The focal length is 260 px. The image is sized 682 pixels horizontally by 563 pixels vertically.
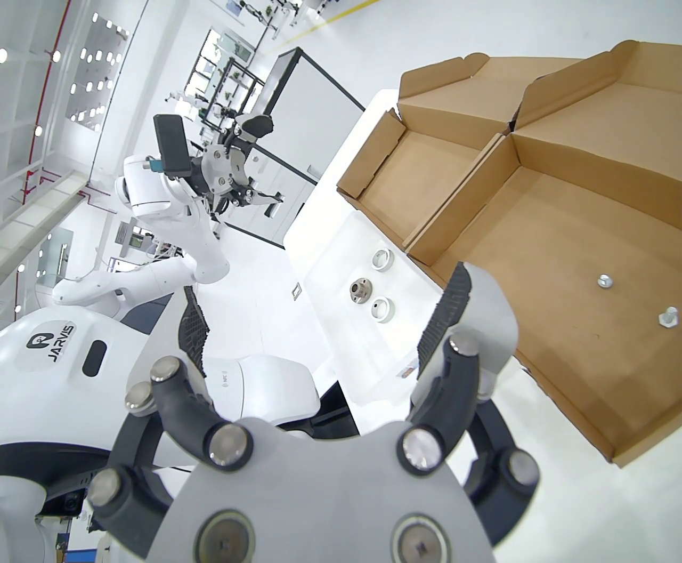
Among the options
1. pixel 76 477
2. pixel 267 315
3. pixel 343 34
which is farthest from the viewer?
pixel 343 34

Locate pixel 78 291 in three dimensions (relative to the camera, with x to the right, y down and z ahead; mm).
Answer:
(-522, 36, 525)

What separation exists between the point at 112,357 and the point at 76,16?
6552 millimetres

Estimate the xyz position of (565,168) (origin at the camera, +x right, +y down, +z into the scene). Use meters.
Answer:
(0.300, -0.132, 0.291)

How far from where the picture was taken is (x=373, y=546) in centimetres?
4.3

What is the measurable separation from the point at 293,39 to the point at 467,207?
221.10 inches

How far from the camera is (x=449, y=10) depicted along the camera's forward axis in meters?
1.633

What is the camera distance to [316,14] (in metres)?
3.955

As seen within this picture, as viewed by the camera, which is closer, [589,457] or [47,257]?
[589,457]

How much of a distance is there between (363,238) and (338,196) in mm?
221

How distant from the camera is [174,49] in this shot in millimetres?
4447

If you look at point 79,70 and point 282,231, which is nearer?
point 282,231

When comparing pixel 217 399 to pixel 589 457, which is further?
pixel 217 399

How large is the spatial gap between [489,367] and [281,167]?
110.0 centimetres

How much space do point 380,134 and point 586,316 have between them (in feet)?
1.740

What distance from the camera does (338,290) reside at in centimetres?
62.9

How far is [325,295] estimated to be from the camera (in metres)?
0.643

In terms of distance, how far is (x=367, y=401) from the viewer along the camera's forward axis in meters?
0.449

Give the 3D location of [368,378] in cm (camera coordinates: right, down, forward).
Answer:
(7.7, 19.4, 46.8)

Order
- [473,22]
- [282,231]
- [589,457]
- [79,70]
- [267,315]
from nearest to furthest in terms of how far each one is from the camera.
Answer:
1. [589,457]
2. [282,231]
3. [473,22]
4. [267,315]
5. [79,70]

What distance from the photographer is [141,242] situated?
525.7 centimetres

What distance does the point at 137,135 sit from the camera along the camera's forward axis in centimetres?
496.0

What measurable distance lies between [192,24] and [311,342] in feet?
19.960
